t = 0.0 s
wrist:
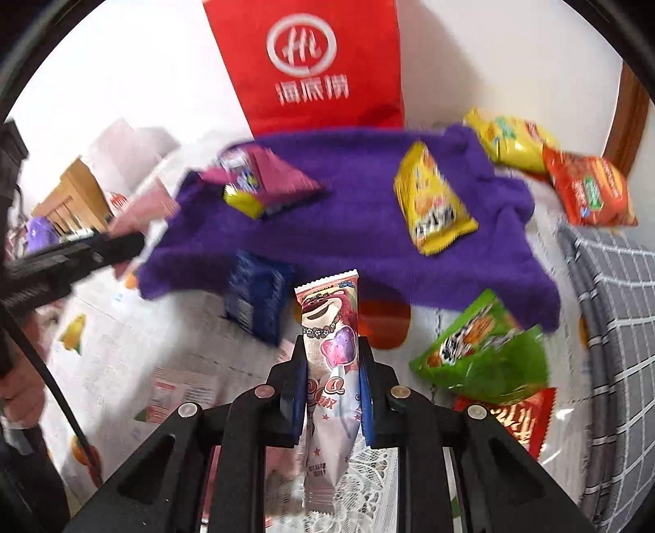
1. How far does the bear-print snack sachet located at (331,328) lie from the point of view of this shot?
0.106 metres.
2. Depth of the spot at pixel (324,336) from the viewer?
0.105 metres.
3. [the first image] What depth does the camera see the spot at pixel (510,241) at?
0.160 metres.
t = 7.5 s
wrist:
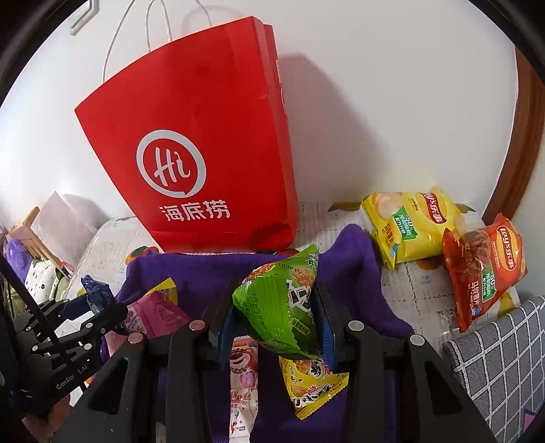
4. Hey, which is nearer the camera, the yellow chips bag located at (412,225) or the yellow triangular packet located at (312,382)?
The yellow triangular packet.
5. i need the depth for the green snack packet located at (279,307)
0.085 metres.
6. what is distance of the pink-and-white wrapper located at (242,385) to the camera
0.144 metres.
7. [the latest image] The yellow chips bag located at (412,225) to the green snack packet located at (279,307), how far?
0.219 metres.
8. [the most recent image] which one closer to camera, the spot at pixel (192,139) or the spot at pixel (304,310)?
The spot at pixel (304,310).
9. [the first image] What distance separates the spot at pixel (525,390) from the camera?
0.078 metres.
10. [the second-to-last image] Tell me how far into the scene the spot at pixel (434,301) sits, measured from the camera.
0.163 metres.
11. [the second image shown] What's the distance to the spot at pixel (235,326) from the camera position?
0.091 metres.
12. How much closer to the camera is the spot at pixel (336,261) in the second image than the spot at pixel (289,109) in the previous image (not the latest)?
0.052 metres.
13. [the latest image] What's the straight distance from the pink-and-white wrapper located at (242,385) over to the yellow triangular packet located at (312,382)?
0.061 metres.
